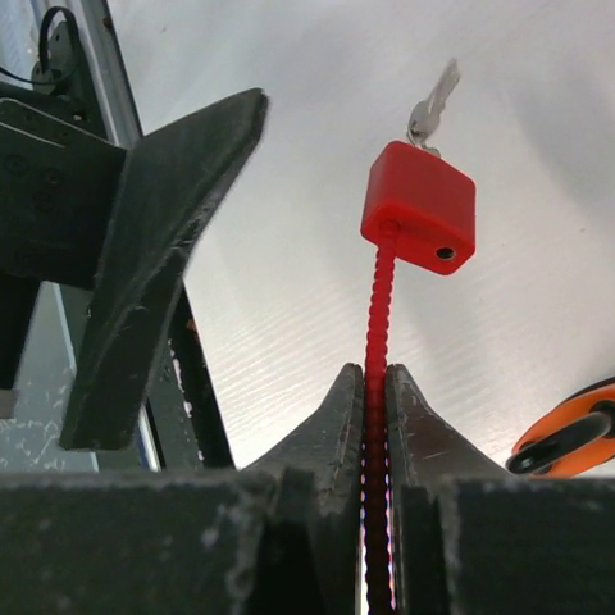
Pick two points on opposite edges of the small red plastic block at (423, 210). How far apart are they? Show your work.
Actual size ≈ 3.5 cm
Opposite edges: (369, 183), (475, 236)
Size in pixels = sqrt((475 - 369)^2 + (236 - 183)^2) = 119 px
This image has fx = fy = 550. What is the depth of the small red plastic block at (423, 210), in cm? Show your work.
Depth = focal length * actual size / size in pixels = 550 * 3.5 / 119 = 16.2 cm
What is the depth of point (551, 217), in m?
0.212
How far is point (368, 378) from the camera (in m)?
0.127
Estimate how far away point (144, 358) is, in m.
0.171
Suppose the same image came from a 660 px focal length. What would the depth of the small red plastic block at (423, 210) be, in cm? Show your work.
Depth = focal length * actual size / size in pixels = 660 * 3.5 / 119 = 19.4 cm
